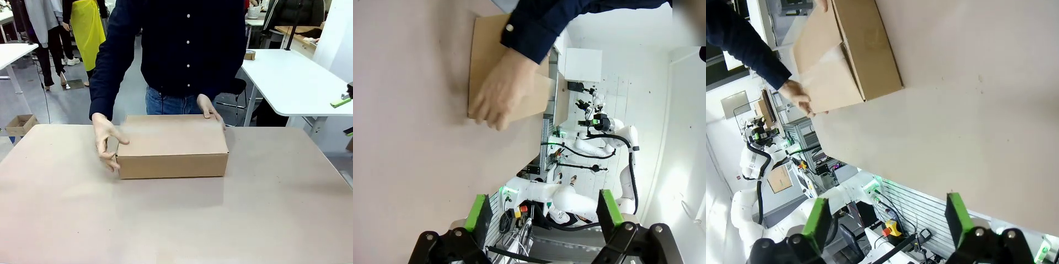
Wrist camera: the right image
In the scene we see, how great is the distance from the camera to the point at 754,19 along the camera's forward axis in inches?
63.04

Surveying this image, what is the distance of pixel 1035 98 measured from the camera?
25.6 centimetres

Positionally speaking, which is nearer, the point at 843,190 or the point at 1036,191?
the point at 1036,191

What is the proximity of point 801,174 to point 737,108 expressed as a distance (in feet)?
10.565

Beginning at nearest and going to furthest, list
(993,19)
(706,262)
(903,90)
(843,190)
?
1. (993,19)
2. (903,90)
3. (843,190)
4. (706,262)

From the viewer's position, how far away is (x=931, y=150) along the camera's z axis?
0.480 m

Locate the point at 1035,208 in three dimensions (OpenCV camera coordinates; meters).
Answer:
(0.274, 0.133, 0.309)

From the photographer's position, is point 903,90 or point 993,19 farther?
point 903,90

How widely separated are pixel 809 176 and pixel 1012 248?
8.302ft

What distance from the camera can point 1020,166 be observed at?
314mm

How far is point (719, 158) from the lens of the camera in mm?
4249

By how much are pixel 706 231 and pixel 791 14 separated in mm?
3361

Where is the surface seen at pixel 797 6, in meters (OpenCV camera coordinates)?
(-1.029, -1.539, 2.250)

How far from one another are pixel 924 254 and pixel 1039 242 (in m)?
0.572

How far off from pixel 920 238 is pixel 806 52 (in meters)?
0.867

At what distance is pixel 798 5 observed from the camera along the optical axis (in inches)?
88.61

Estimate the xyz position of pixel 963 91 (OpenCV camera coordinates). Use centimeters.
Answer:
(13.8, -7.0, 35.6)

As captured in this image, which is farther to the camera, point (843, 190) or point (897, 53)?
point (843, 190)

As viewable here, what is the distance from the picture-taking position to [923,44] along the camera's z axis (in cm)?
37.9

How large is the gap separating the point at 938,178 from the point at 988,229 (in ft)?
1.375

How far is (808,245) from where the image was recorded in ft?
0.299

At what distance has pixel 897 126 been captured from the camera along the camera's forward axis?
0.547 metres

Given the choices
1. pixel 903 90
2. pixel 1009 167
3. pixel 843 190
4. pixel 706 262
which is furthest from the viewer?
pixel 706 262
